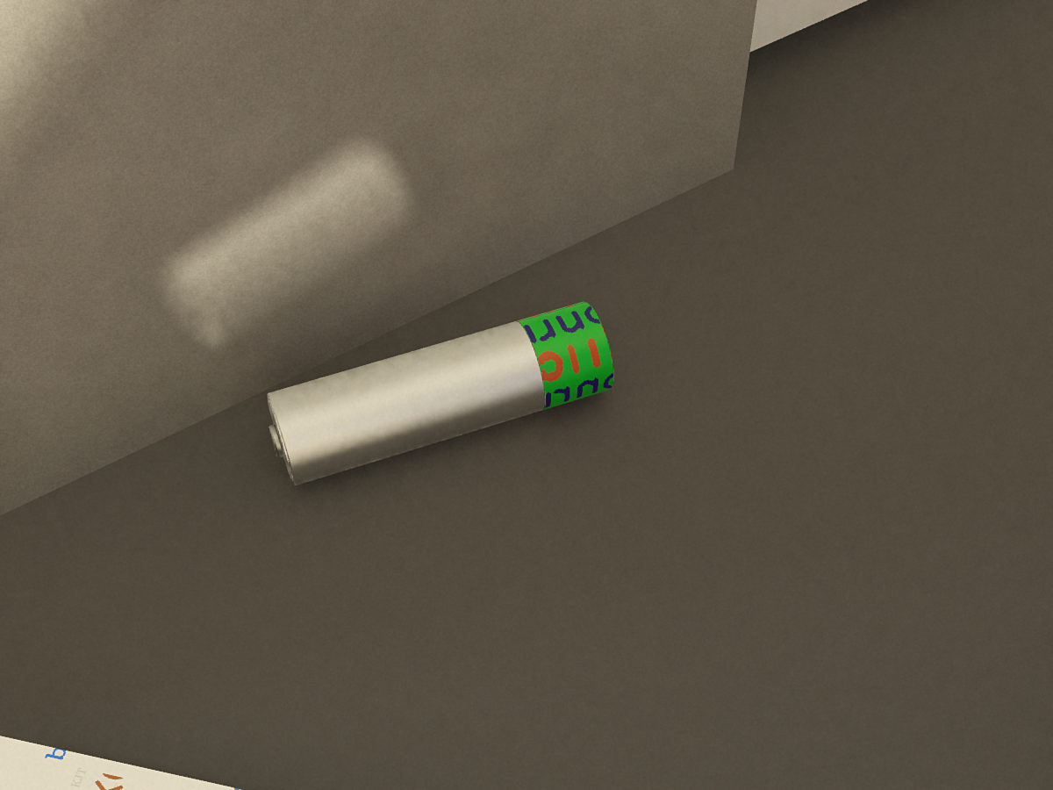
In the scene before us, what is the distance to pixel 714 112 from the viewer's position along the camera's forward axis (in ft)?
1.025

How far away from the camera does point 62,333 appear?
0.252 metres

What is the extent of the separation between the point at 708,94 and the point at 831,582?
10.8 centimetres

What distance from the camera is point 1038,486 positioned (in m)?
0.277

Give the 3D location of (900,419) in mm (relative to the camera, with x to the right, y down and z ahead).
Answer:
(74, 5, 287)

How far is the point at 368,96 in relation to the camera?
253 millimetres

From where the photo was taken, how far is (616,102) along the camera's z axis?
292 mm

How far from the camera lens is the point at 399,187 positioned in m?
0.274

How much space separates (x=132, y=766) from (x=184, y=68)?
4.34 inches

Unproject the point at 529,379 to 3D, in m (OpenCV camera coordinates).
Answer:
(0.001, -0.003, 0.275)

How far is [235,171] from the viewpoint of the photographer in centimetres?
24.8

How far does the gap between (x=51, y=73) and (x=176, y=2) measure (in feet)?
0.070

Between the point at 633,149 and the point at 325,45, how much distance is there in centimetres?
8.6

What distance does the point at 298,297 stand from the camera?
0.279 m

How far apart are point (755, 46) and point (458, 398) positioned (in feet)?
0.407

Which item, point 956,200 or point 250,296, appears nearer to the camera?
point 250,296

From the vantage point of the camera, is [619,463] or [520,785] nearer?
[520,785]

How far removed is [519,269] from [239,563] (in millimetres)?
90

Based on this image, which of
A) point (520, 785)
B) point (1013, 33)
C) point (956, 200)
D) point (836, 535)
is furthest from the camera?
point (1013, 33)

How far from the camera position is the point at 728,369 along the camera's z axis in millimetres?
295

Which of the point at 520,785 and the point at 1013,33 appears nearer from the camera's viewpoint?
the point at 520,785

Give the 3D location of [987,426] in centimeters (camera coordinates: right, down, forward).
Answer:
(9.1, 0.6, 28.6)

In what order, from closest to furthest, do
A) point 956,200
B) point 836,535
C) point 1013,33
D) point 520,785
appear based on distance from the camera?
1. point 520,785
2. point 836,535
3. point 956,200
4. point 1013,33
